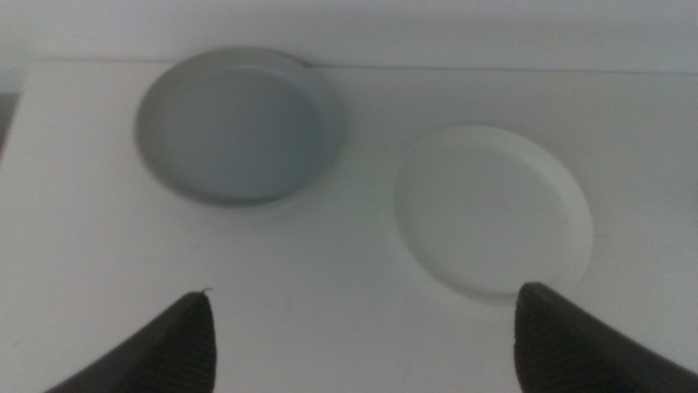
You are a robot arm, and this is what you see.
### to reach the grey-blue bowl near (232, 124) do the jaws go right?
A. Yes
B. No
B

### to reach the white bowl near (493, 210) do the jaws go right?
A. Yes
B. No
A

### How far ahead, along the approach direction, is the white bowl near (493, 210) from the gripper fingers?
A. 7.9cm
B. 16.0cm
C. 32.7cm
C

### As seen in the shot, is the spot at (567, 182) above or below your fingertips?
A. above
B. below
A

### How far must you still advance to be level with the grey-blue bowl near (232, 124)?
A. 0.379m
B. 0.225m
A

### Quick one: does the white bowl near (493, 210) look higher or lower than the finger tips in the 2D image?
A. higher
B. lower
A

